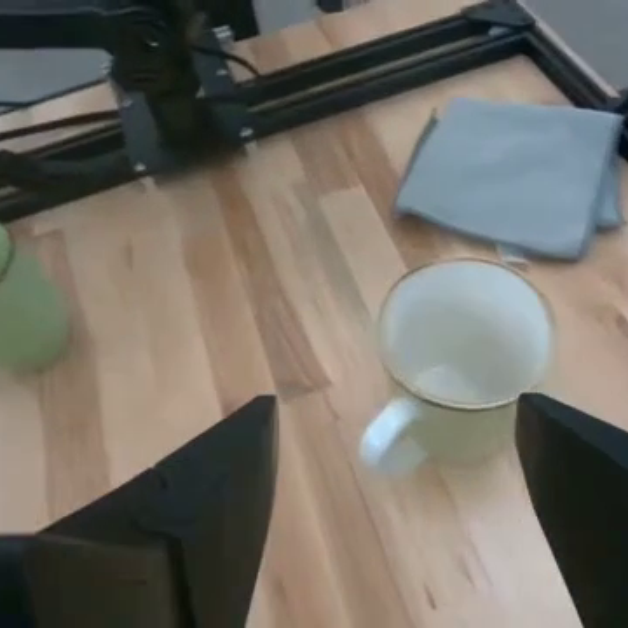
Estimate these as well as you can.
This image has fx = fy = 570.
Suppose two copies of the cream-white mug slid sideways at the same speed in opposite directions. Which way, right or left, is the one that exits the photo last going? left
If the gripper needs to reach the cream-white mug, does it go left or right from the camera's viewpoint? right
